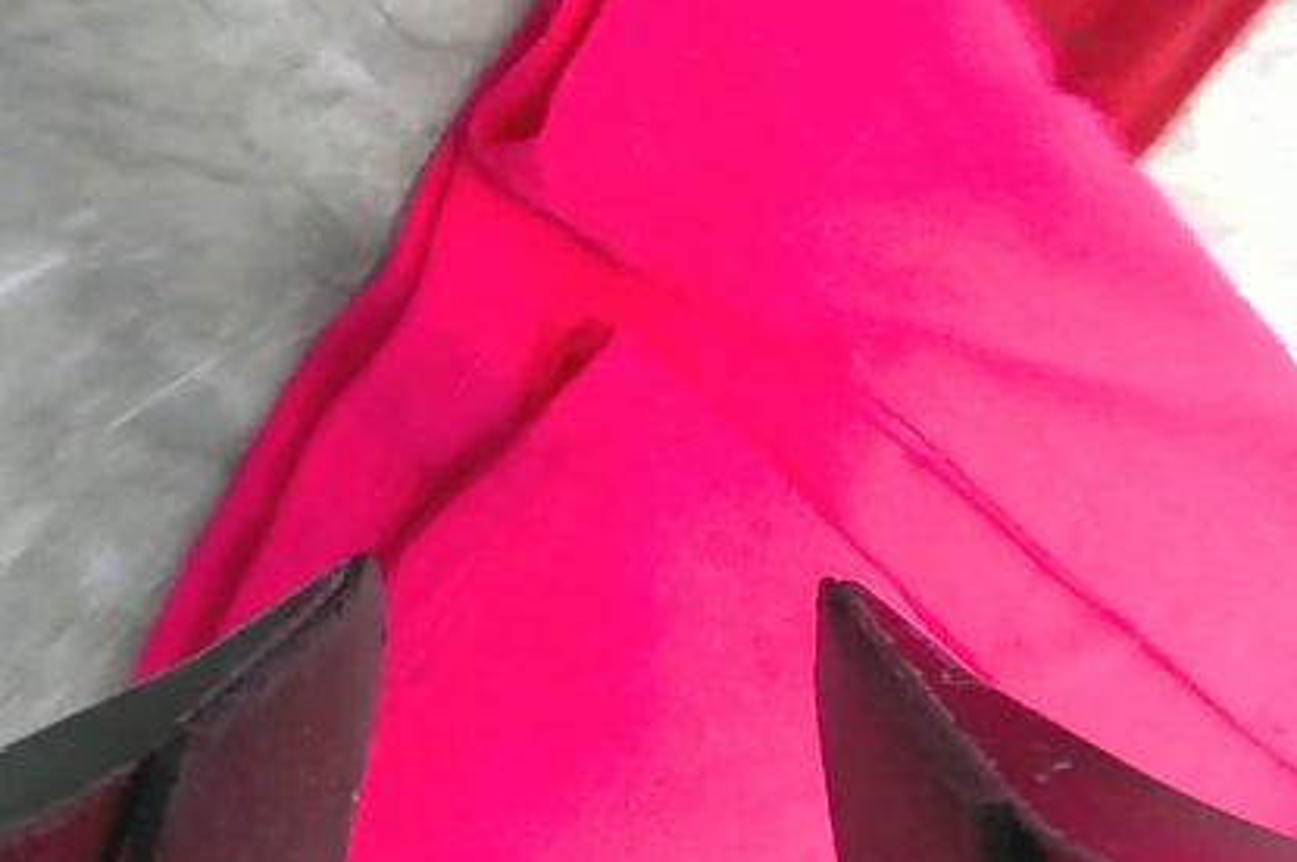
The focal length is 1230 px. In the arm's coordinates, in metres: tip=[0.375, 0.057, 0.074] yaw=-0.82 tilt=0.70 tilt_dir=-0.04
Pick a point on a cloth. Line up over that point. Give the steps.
Cloth: at (770, 292)
Going straight down, the gripper lands at: (421, 434)
Error right in the picture ≈ 0.059 m
Error up in the picture ≈ 0.019 m
Picture right, in the arm's axes = (cos(yaw), sin(yaw)) = (cos(-0.82), sin(-0.82)) = (0.682, -0.731)
Picture up, in the arm's axes = (-sin(yaw), cos(yaw)) = (0.731, 0.682)
Move = error right × picture right + error up × picture up = 0.059 × (0.682, -0.731) + 0.019 × (0.731, 0.682) = (0.054, -0.030) m
Goal = tip + move = (0.375, 0.057) + (0.054, -0.030) = (0.429, 0.027) m
Length of the move = √(0.054² + (-0.030)²) = 0.062 m
Lined up already (within 0.02 m)? 0.062 ≥ 0.02, so no
